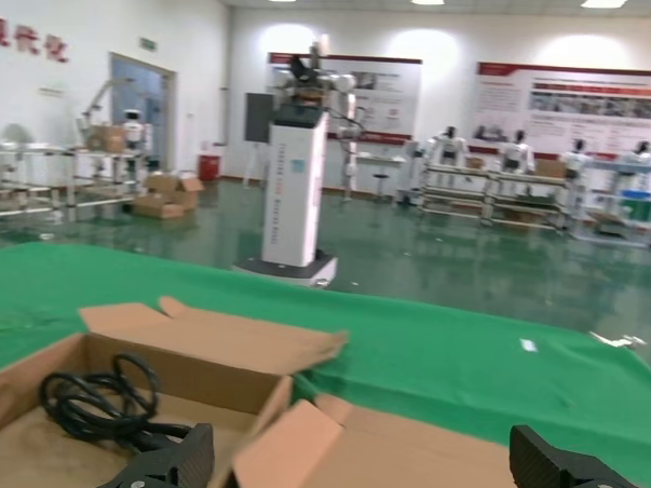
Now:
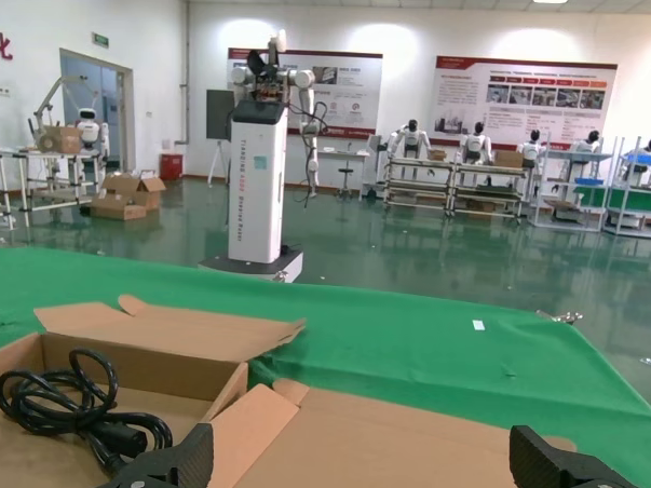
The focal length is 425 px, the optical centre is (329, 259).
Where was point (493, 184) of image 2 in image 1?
[533, 194]
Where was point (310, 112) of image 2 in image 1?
[349, 117]
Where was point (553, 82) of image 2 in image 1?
[600, 90]
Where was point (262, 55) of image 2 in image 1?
[303, 60]
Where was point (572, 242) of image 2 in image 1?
[616, 257]
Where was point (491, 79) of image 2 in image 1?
[535, 86]
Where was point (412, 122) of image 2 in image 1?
[451, 129]
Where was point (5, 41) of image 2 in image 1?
[61, 45]
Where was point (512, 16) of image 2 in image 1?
[559, 22]
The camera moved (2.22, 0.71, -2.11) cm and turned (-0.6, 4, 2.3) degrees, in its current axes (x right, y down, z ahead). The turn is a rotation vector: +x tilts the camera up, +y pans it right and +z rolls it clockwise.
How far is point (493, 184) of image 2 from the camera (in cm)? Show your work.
In image 1: (533, 194)
Lens distortion: small
Without the rotation = (533, 194) rotated by (0.6, -4, -2.3) degrees = (495, 184)
Shift in x = 495 - 493 = 2 px, too small to triangulate
Depth by eye ≈ 622.3 cm
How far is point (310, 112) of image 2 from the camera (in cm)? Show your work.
In image 1: (349, 117)
Lens distortion: small
Without the rotation = (349, 117) rotated by (0.6, -4, -2.3) degrees = (314, 112)
Shift in x = 314 - 310 = 4 px, too small to triangulate
Depth by eye ≈ 265.9 cm
